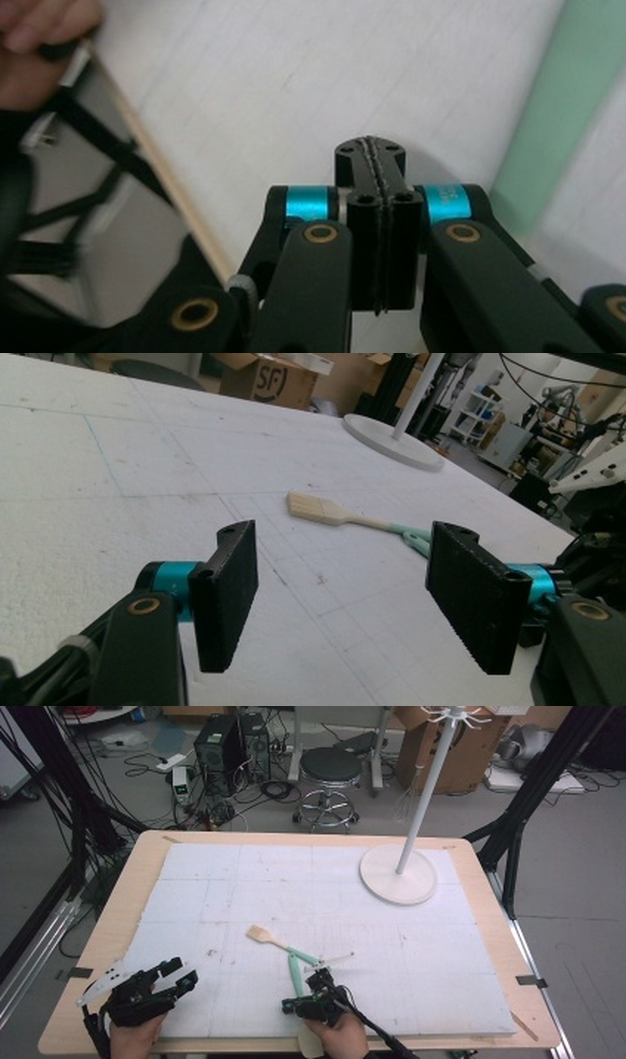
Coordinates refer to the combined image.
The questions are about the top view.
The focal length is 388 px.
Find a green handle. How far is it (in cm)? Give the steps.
Location: (591, 58)
Endpoints: (542, 60), (606, 91)
Apparent size = sqrt((606 - 542)**2 + (91 - 60)**2) = 71 px
True size ~ 1.6 cm
Distance from the camera = focal length * true size / apparent size = 388 * 1.6 / 71 = 8.7 cm
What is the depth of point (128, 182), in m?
1.356
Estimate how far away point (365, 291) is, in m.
0.078
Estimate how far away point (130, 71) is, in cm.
21.7
